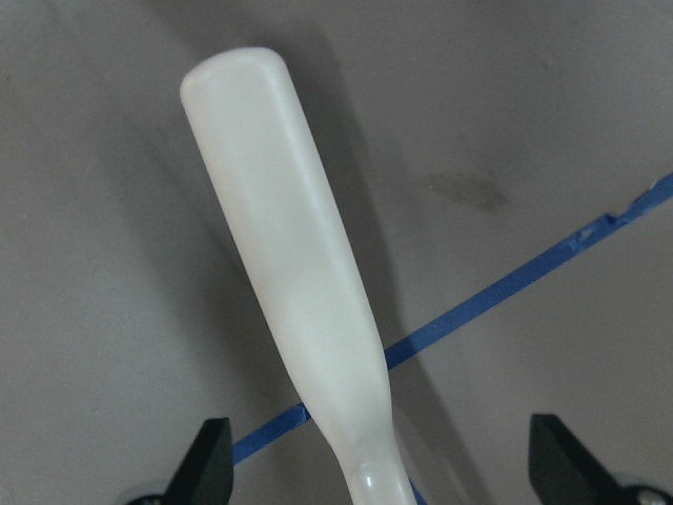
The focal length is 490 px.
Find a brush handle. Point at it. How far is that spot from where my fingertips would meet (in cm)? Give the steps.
Where the fingertips would meet: at (377, 429), depth ≈ 16.0 cm
Brush handle: at (294, 285), depth ≈ 17.3 cm
Ahead = object depth - fingertip depth = 17.3 - 16.0 = 1.3 cm
Right of the fingertips ≈ -2.8 cm
Down from the fingertips ≈ -4.6 cm
Distance = √(ahead² + right² + down²) = √(1.3² + (-2.8)² + (-4.6)²) = 5.5 cm
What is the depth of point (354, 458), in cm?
18.6
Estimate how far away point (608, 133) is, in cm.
21.9
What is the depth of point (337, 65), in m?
0.21
